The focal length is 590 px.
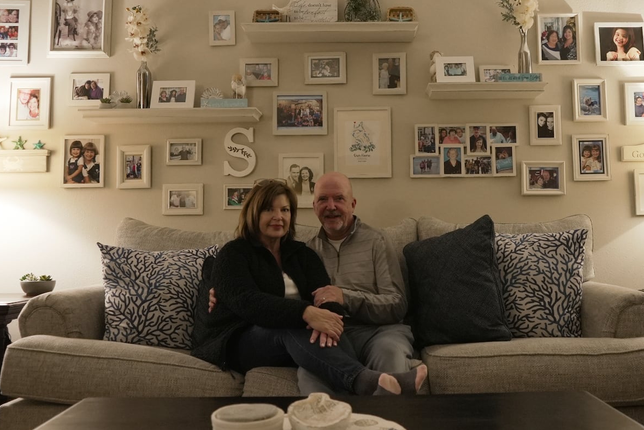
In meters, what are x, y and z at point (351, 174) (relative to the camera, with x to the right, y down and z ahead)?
(0.16, -0.21, 3.09)

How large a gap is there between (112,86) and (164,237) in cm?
103

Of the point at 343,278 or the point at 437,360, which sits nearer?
the point at 437,360

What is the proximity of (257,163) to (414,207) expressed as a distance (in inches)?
33.8

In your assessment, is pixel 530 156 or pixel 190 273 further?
pixel 530 156

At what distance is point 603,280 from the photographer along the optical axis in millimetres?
3012

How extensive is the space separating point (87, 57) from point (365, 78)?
4.89 ft

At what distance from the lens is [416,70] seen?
3130mm

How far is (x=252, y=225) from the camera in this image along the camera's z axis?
2209mm

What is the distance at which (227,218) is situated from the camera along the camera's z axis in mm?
3130

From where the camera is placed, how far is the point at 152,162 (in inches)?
124

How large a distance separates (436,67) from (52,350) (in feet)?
7.08

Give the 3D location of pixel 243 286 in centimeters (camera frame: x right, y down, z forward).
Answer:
(-26, 24, 202)

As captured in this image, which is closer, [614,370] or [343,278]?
[614,370]

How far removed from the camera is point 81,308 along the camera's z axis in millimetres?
2220

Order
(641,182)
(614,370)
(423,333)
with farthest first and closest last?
1. (641,182)
2. (423,333)
3. (614,370)

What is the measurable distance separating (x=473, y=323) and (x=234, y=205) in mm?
1486

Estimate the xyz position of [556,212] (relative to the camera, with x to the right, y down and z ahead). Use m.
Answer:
(1.23, -0.01, 3.05)

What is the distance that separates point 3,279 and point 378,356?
217 cm

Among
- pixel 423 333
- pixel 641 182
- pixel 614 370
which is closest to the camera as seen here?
pixel 614 370

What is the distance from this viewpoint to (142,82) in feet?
10.1

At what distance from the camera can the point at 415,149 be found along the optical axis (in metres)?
3.09

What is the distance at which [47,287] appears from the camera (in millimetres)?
2855
